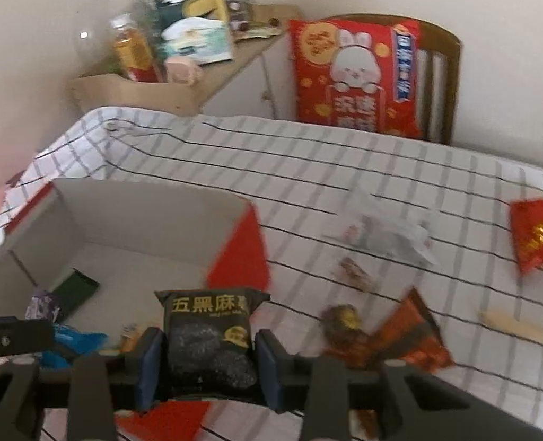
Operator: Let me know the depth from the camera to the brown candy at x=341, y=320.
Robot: about 330 millimetres
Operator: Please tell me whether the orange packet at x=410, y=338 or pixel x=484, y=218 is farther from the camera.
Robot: pixel x=484, y=218
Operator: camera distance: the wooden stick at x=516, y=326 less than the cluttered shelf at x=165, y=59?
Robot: yes
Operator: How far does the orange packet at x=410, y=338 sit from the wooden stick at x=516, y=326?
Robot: about 132 millimetres
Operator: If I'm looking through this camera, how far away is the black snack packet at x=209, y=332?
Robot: about 137 millimetres
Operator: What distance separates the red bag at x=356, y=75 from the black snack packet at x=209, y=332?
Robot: about 965 millimetres
